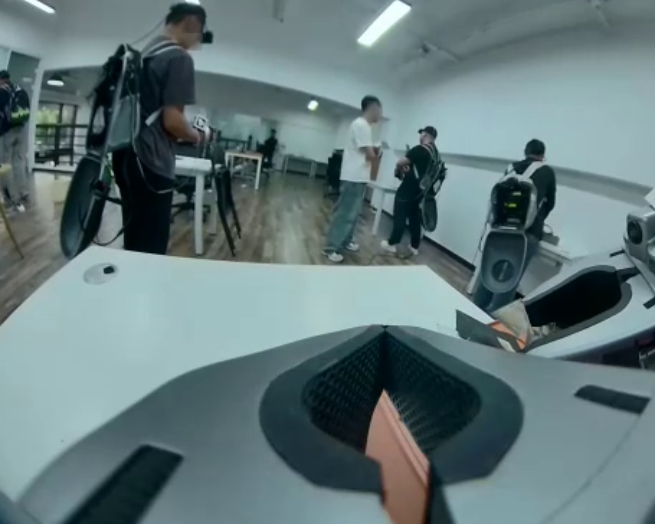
[request] How far back is the spot at (287, 101) relative to the spot at (372, 118), as seen by the camera?
(A) 8.4 ft
(B) 12.3 ft
(C) 5.8 ft
(D) 18.0 ft
[reply] A
[request] Does the camera see the spot at (347, 252) from a shorter distance than the spot at (379, 177)?
(A) Yes
(B) No
[reply] A
[request] The spot at (570, 173) — depth?
(A) 0.4 ft
(B) 3.6 ft
(C) 1.7 ft
(D) 0.8 ft
[reply] B
[request] please estimate depth for the spot at (252, 100)
(A) 6.8 ft
(B) 13.8 ft
[reply] B
[request] Next, the distance between the spot at (252, 100) and the spot at (372, 118).
(A) 8.8 ft
(B) 13.1 ft
[reply] B
[request] The spot at (454, 46) is how far from the camera?
(A) 15.7 ft
(B) 3.8 ft
(C) 6.0 ft
(D) 9.7 ft
[reply] C
